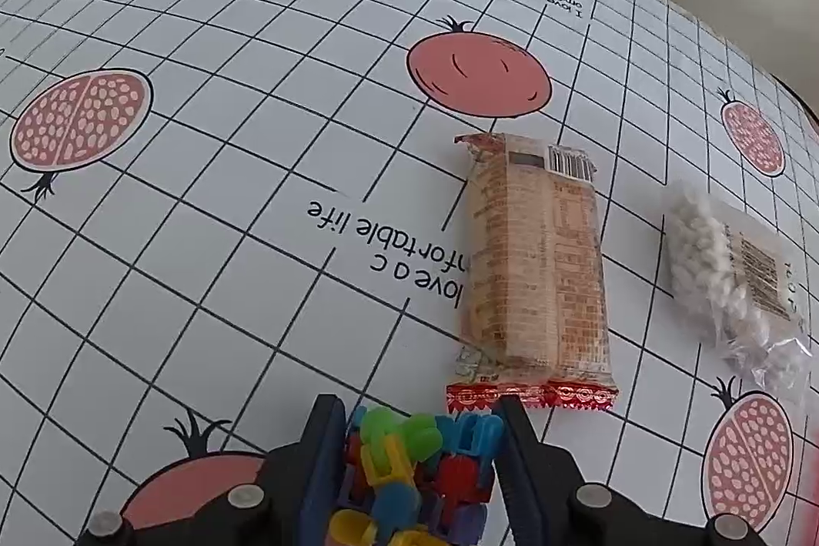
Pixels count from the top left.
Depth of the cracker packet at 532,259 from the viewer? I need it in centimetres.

14.1 centimetres.

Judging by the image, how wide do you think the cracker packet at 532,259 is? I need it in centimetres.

4.5 centimetres.

